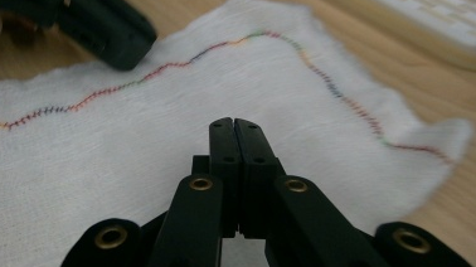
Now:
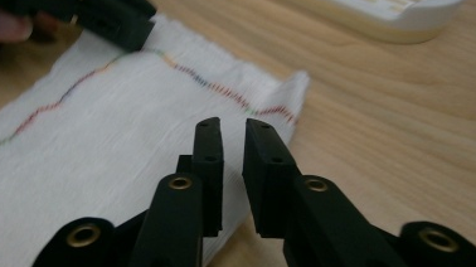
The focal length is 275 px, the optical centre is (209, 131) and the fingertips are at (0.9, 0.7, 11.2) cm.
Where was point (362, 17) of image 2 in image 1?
[437, 38]
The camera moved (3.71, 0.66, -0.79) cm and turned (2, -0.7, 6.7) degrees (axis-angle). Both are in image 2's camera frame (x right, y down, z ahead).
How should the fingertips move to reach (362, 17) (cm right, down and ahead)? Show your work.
Match in image 1: (437, 38)
Lens distortion: small
Without the rotation = (437, 38) rotated by (-2, 0.7, -6.7) degrees = (428, 22)
Shift in x = 428 − 362 = 66 px
Pixels from centre = 428 − 209 = 219 px
Depth = (focal length × move right − pixels from centre × move ahead) / shift = (275 × 3.71 − 219 × (-0.79)) / 66 = (1020.25 − (-173.01)) / 66 = 1193.26 / 66 = 18.1 cm
Right of the camera ≈ 10.2 cm
Down from the camera ≈ -7.6 cm
Offset = (right, down, depth) − fingertips = (10.2, -7.6, 18.1) − (0.9, 0.7, 11.2) = (9.3, -8.3, 6.9) cm
Would the fingertips close on that exact spot? no
